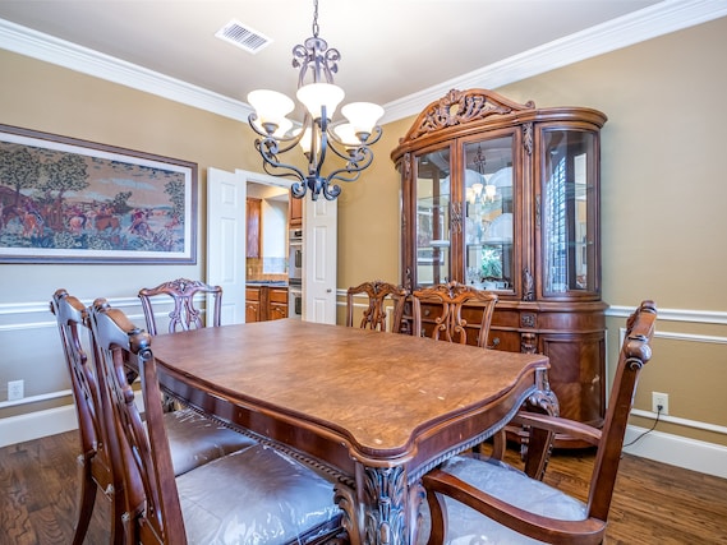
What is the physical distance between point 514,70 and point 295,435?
3.00m

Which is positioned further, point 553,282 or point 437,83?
point 437,83

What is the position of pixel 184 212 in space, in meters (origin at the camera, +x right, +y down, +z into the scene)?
(-1.52, -0.51, 3.39)

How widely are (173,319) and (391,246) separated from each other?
198 cm

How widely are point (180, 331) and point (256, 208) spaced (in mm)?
4676

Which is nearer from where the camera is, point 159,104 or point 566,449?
point 566,449

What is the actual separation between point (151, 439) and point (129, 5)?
2.62 metres

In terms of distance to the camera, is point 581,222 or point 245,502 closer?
point 245,502

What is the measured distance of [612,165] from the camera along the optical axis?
2.48m

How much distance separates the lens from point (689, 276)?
7.21 ft

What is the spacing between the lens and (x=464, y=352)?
5.03 ft

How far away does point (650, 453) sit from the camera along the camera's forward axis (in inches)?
89.6

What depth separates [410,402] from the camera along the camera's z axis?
97 cm

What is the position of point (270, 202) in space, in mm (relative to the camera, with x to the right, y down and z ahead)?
(-1575, -1195, 6689)

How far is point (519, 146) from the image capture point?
7.89ft

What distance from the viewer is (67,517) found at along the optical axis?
1815 millimetres

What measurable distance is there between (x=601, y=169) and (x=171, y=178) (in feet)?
10.7

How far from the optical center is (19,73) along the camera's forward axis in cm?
269

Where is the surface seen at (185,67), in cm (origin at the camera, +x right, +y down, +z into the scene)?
(-136, -158, 304)

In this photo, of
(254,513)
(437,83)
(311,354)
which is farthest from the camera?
(437,83)

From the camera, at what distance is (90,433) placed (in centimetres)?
144

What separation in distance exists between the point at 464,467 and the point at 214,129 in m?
3.48

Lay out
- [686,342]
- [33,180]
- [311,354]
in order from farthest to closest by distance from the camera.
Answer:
1. [33,180]
2. [686,342]
3. [311,354]
